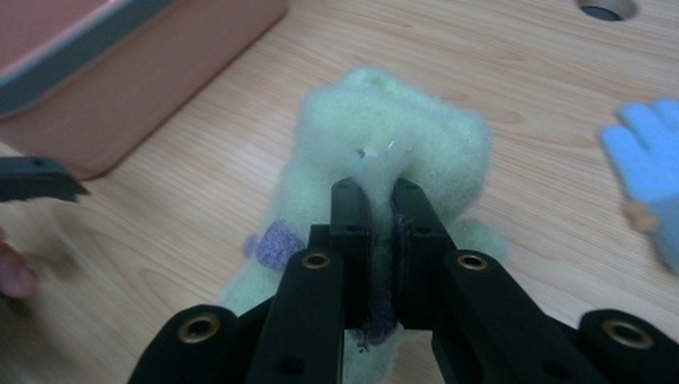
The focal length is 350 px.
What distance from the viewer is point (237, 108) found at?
0.891 feet

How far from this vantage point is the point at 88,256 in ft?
0.710

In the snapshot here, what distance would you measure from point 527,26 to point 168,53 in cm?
29.2

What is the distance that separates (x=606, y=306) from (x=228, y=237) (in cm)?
21.7

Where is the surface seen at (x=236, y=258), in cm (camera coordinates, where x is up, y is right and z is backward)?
(-4.1, -6.2, -21.0)

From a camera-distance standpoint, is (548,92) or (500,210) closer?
(500,210)

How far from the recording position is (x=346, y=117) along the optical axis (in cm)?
9.6

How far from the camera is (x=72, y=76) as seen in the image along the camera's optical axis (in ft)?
0.628

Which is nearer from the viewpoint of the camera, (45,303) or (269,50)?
(45,303)

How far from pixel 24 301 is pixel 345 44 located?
289 millimetres

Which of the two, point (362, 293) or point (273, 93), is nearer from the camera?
point (362, 293)

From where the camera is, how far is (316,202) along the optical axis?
97 millimetres

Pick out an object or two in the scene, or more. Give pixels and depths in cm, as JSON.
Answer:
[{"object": "fabric", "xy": [393, 127], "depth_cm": 9.5}]

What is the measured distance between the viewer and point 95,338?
0.192 m

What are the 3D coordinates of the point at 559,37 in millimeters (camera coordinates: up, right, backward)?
(130, 186, -292)

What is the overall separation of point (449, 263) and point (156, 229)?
20.9cm

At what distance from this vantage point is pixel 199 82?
276 millimetres

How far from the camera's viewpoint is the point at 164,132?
0.264m
